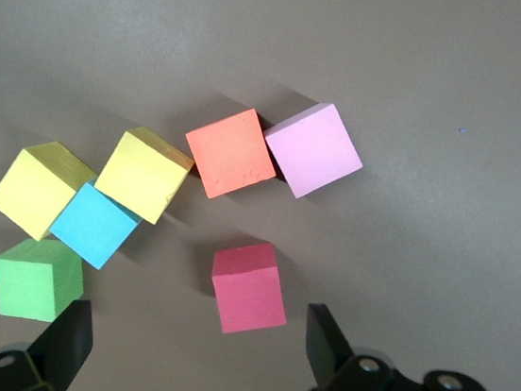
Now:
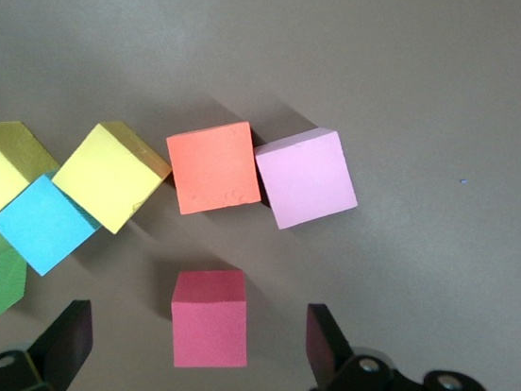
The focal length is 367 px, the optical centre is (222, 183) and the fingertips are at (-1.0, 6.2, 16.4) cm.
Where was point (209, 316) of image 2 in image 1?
[246, 284]
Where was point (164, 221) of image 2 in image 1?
[195, 207]
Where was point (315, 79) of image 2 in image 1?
[309, 60]
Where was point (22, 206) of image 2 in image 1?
[73, 212]
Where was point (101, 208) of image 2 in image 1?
[139, 203]
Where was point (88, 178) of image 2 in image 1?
[124, 180]
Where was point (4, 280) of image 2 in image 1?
[66, 279]
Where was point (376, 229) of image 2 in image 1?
[386, 187]
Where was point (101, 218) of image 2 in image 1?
[141, 212]
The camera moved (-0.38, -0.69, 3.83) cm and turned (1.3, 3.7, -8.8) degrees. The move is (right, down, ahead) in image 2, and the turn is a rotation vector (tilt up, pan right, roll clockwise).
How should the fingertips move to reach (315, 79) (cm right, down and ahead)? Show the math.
Same point in image 1: (309, 60)
Lens distortion: small
With the camera's turn undone = (309, 60) rotated by (-1.3, -3.7, 8.8) degrees = (301, 83)
Shift in x = 301 − 315 = -14 px
Pixels from centre = 301 − 222 = 79 px
Depth = (focal length × move right − pixels from centre × move ahead) ÷ shift = (367 × (-0.38) − 79 × 3.83) ÷ (-14) = (-139.46 − 302.57) ÷ (-14) = -442.03 ÷ (-14) = 31.6 cm
Right of the camera = (x − centre x) × depth ÷ focal length = (315 − 222) × 31.6 ÷ 367 = 8.0 cm
Down from the camera = (y − centre y) × depth ÷ focal length = (79 − 183) × 31.6 ÷ 367 = -9.0 cm
Offset = (right, down, depth) − fingertips = (8.0, -9.0, 31.6) − (-1.0, 6.2, 16.4) = (9.0, -15.2, 15.2) cm
Between the fingers? no
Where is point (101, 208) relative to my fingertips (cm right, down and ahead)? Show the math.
Same point in image 1: (139, 203)
Lens distortion: small
With the camera's turn undone = (139, 203) rotated by (-1.3, -3.7, 8.8) degrees = (111, 197)
Shift in y = 197 − 208 = -11 px
Pixels from centre = 197 − 183 = 14 px
Depth = (focal length × move down − pixels from centre × move ahead) ÷ shift = (367 × (-0.69) − 14 × 3.83) ÷ (-11) = (-253.23 − 53.62) ÷ (-11) = -306.85 ÷ (-11) = 27.9 cm
Right of the camera = (x − centre x) × depth ÷ focal length = (101 − 222) × 27.9 ÷ 367 = -9.2 cm
Down from the camera = (y − centre y) × depth ÷ focal length = (208 − 183) × 27.9 ÷ 367 = 1.9 cm
Offset = (right, down, depth) − fingertips = (-9.2, 1.9, 27.9) − (-1.0, 6.2, 16.4) = (-8.2, -4.3, 11.5) cm
Between the fingers? no
